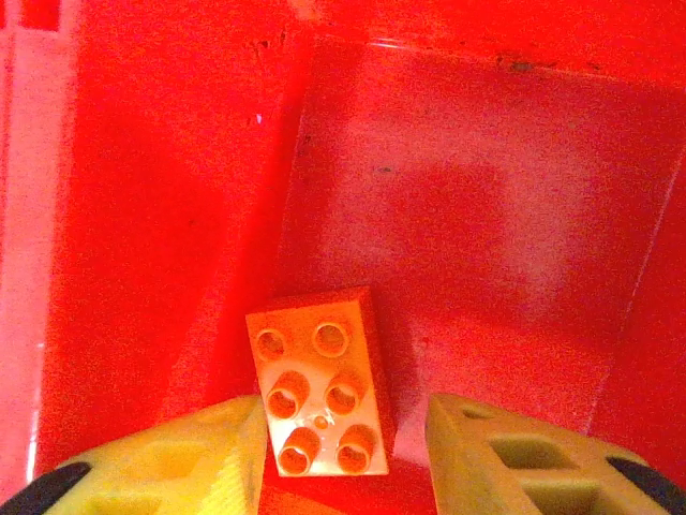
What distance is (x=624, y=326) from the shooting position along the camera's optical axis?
10.9cm

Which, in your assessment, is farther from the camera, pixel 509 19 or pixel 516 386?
pixel 516 386

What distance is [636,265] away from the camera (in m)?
0.107

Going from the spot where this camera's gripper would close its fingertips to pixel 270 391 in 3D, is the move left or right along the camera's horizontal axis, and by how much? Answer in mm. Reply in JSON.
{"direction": "left", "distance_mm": 19}

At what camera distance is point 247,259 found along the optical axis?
111mm

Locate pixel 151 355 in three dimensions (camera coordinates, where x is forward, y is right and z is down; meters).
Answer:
(0.080, -0.035, 0.018)

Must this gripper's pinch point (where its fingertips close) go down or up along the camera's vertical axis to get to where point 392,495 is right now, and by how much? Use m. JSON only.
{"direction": "down", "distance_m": 0.038}

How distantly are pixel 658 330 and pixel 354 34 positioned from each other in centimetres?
10.4

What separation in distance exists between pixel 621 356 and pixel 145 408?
0.114m

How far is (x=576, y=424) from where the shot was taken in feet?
0.380

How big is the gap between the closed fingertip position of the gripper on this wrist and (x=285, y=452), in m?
0.031

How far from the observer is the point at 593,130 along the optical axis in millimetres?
104

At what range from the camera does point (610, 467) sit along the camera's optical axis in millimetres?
60

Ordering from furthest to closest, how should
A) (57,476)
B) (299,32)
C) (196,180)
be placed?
(299,32) > (196,180) > (57,476)

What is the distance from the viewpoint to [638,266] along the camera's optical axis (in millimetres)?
107

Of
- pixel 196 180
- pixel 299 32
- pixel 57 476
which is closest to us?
pixel 57 476

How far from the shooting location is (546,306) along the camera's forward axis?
11.3 centimetres

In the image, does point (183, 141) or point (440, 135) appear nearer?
point (183, 141)

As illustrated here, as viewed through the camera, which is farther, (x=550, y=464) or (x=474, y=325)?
(x=474, y=325)

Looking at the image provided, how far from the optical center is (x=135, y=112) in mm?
61

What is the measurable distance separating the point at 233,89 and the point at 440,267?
0.070 m

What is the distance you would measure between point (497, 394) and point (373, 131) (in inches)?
3.23

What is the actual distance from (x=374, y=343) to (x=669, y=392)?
67 mm

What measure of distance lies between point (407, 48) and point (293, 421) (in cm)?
10.3

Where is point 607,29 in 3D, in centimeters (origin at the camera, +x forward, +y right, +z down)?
(7.8, 5.0, -4.3)

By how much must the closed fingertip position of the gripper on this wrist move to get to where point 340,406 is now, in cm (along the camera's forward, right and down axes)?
(1.5, -0.1, 0.3)

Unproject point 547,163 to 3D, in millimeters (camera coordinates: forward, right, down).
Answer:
(108, 54, -24)
